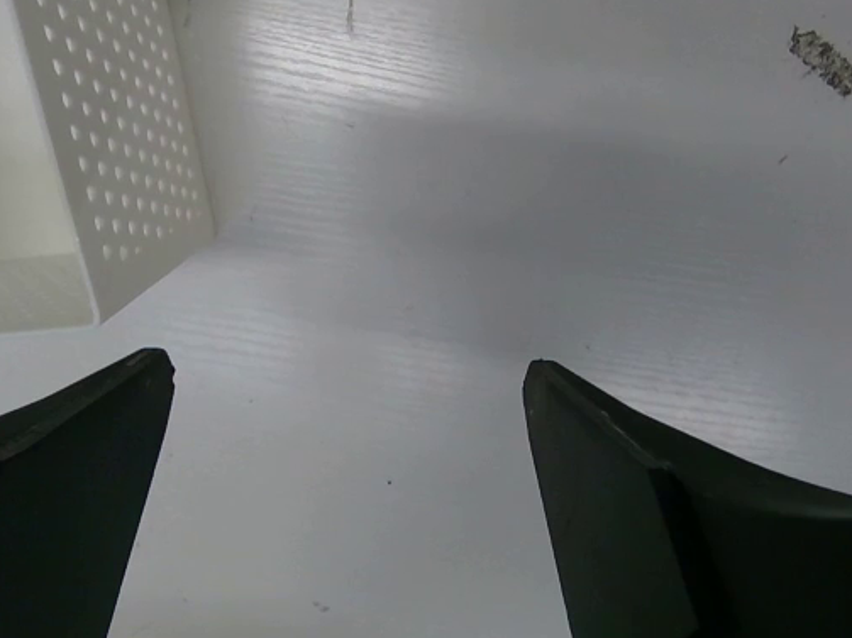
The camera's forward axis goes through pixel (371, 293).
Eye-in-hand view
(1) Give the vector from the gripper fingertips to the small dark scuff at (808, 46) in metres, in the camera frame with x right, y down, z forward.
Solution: [0.164, -0.106, 0.088]
